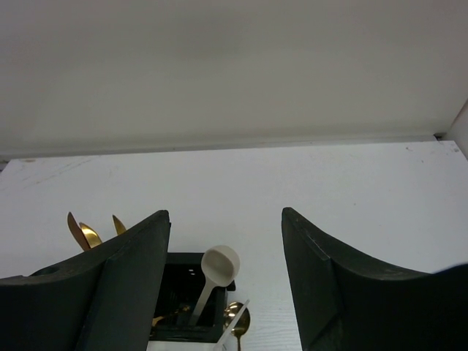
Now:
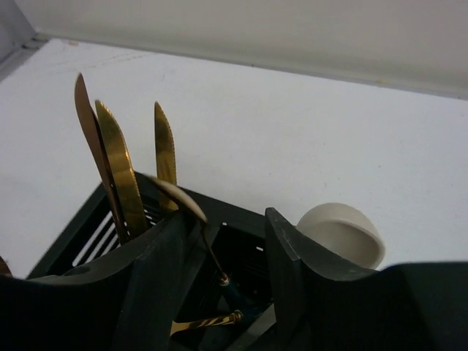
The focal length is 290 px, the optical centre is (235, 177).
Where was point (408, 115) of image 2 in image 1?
[279, 164]
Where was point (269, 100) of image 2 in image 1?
[189, 174]
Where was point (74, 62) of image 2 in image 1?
[36, 176]
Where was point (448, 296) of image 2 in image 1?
on the gripper
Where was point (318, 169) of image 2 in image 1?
[228, 214]
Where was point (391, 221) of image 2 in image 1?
[276, 236]
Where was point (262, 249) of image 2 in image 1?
[191, 272]
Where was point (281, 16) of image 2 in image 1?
[183, 117]
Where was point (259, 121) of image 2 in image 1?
[185, 190]
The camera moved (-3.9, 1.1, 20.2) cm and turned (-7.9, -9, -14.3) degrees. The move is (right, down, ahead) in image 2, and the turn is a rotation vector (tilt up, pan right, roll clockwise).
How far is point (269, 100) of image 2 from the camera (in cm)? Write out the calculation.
In image 1: (189, 174)
Lens distortion: small
Without the rotation = (189, 174) rotated by (7.9, 9, 14.3) degrees = (241, 129)
Parallax in y = 129 − 100 = 29 px
Pixels from centre = 129 − 177 = -48 px
Depth = (focal length × move down − pixels from centre × move ahead) ÷ parallax = (290 × 1.1 − (-48) × 20.2) ÷ 29 = (319 − (-969.6)) ÷ 29 = 1288.6 ÷ 29 = 44.4 cm
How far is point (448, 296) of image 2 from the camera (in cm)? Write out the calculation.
In image 1: it moves with the camera, so can't triangulate
Depth ≈ 3.1 cm
